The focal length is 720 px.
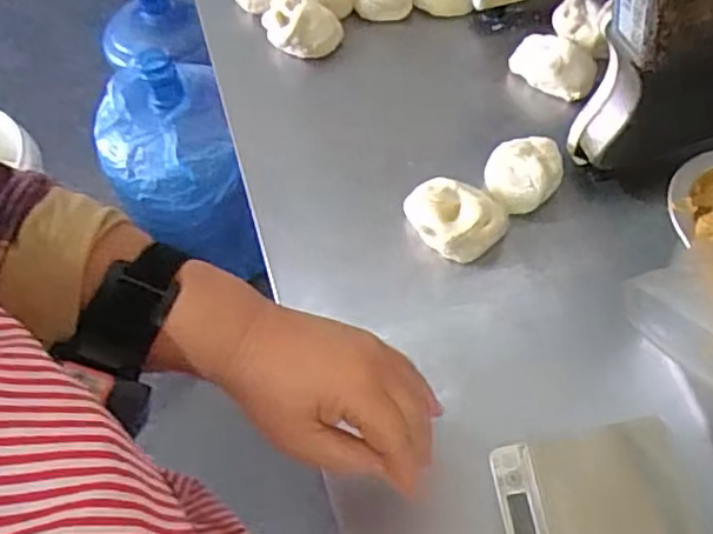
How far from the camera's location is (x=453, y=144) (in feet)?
2.430

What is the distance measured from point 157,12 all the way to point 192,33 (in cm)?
8.4

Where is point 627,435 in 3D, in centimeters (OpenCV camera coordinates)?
(18.6, 11.6, 48.7)

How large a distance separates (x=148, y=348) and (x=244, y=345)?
0.046 m

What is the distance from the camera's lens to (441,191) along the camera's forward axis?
0.592 metres

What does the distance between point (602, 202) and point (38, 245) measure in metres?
0.443

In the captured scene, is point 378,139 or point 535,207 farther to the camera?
point 378,139

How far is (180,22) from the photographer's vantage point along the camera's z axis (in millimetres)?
1316

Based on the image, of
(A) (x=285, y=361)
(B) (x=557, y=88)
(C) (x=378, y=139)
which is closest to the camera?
(A) (x=285, y=361)

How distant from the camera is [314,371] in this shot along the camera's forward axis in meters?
0.382

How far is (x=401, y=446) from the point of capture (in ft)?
1.304

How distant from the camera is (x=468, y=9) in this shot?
0.751m

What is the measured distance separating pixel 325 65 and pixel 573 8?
0.863 ft

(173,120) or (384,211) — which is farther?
(173,120)

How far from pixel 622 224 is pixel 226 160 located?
2.498 feet

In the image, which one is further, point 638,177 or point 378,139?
point 378,139

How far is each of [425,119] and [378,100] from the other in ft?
0.174

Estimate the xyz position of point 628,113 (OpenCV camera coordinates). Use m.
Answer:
(0.215, -0.121, 0.540)

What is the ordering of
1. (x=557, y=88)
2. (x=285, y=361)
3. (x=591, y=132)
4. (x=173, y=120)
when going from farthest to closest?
(x=173, y=120), (x=557, y=88), (x=591, y=132), (x=285, y=361)

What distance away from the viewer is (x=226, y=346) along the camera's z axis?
1.279ft

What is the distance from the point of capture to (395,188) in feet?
2.687

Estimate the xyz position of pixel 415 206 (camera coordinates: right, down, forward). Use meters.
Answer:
(0.050, -0.051, 0.600)

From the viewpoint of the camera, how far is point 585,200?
0.625 metres
